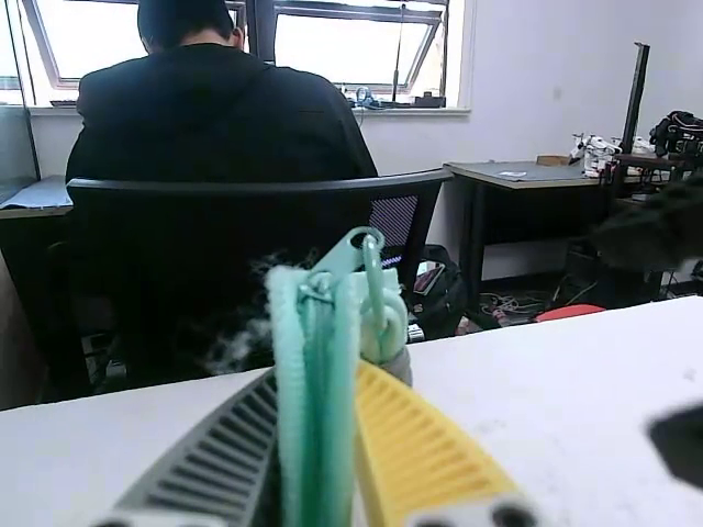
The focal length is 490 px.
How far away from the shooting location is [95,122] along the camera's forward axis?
2.482ft

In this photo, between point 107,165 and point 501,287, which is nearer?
point 107,165

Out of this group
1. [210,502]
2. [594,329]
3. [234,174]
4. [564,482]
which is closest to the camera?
[210,502]

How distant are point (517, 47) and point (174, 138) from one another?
6.772 ft

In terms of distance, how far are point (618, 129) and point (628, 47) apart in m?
0.39

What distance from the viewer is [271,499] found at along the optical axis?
0.09 m

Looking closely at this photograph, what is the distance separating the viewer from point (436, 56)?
235.9 centimetres

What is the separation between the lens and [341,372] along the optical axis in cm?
10.6

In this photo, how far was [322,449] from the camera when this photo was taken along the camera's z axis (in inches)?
3.83

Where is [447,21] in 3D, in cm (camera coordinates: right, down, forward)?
(43.7, -111.5, 231.8)

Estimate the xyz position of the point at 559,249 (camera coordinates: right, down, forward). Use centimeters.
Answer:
(102.8, -5.6, 248.3)

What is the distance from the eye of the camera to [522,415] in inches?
16.33

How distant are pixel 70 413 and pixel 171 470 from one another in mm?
448

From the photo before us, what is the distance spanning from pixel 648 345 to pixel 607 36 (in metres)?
2.39

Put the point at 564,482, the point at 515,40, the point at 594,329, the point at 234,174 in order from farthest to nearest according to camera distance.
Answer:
the point at 515,40 > the point at 234,174 > the point at 594,329 > the point at 564,482

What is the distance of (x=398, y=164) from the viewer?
2.40m

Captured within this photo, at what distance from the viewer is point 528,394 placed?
0.44 meters

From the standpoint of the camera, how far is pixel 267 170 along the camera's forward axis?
777 millimetres

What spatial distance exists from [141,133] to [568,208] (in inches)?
78.27

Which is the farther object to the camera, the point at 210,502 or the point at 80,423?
the point at 80,423

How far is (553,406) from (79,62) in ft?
7.06

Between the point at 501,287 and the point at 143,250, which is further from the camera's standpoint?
the point at 501,287

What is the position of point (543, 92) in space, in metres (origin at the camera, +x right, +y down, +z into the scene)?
(0.925, -0.822, 2.433)
